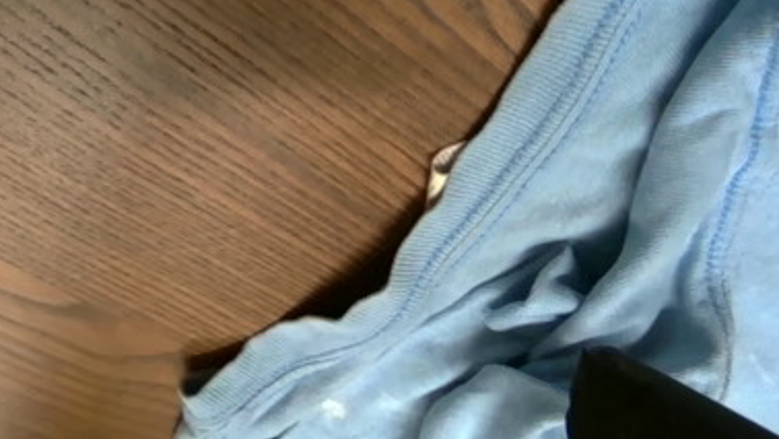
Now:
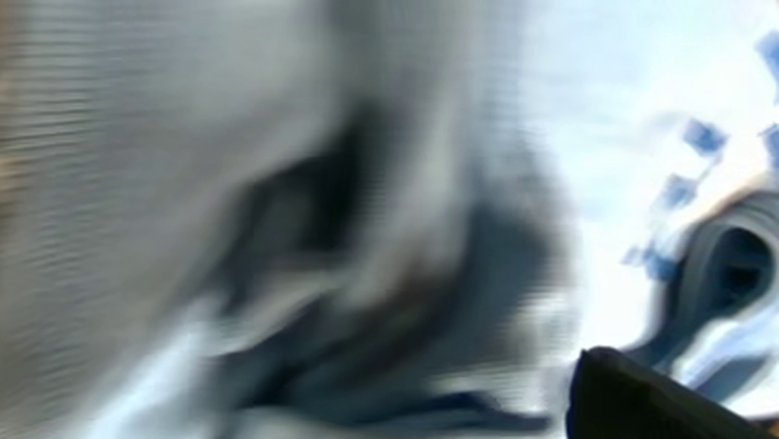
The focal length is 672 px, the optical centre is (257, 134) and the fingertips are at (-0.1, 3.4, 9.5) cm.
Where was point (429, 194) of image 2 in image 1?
[645, 287]
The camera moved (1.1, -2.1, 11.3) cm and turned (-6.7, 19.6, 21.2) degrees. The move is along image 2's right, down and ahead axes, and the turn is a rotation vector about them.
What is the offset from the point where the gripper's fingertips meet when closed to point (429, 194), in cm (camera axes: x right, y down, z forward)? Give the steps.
Match in image 1: (645, 287)
Lens distortion: small
Corrected for the turn = (645, 287) rotated by (6.7, -19.6, -21.2) degrees = (393, 102)
Shift in y = 102 - 194 = -92 px
Pixels from centre = 102 - 134 = -32 px
Depth = (focal length * move down - pixels from centre * move ahead) / shift = (672 * (-2.1) - (-32) * 11.3) / (-92) = (-1411.2 - (-361.6)) / (-92) = -1049.6 / (-92) = 11.4 cm
Right of the camera = (x - centre x) * depth / focal length = (429 - 257) * 11.4 / 672 = 2.9 cm
Down from the camera = (y - centre y) * depth / focal length = (194 - 134) * 11.4 / 672 = 1.0 cm
From the fingertips = (right, down, depth) - fingertips = (2.9, 1.0, 11.4) - (-0.1, 3.4, 9.5) = (3.0, -2.4, 1.9) cm
Between the fingers? no
